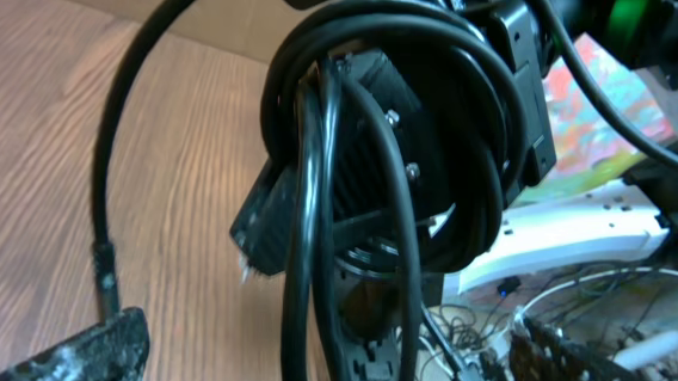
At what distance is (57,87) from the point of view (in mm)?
522

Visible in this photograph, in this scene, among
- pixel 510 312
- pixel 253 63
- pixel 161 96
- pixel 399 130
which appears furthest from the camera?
pixel 510 312

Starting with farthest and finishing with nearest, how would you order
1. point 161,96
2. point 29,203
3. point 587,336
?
point 587,336 > point 161,96 > point 29,203

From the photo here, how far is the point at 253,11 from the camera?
0.711 m

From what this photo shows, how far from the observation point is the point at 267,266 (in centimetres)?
12.9

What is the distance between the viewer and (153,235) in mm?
434

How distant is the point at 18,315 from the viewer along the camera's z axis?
33.0 centimetres

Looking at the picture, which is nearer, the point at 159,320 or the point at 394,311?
the point at 394,311

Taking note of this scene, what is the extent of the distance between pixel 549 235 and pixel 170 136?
0.486 m

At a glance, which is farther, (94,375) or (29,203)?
(29,203)

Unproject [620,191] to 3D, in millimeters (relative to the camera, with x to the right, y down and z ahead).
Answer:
(259, 1, 356)

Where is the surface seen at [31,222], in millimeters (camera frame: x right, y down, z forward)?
(-313, 33, 388)

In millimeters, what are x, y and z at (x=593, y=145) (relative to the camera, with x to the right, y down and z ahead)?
(711, -126, 1082)

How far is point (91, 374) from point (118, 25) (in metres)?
0.763

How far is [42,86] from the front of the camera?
1.682 ft

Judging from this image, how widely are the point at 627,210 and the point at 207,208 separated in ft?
1.471

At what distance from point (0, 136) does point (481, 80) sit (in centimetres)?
53.5

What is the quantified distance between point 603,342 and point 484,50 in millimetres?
2521

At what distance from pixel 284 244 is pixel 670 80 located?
211mm

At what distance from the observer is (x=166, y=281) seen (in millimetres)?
405

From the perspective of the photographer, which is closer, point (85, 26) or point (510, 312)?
point (85, 26)

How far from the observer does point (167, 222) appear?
0.453m

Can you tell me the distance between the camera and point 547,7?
16.6cm
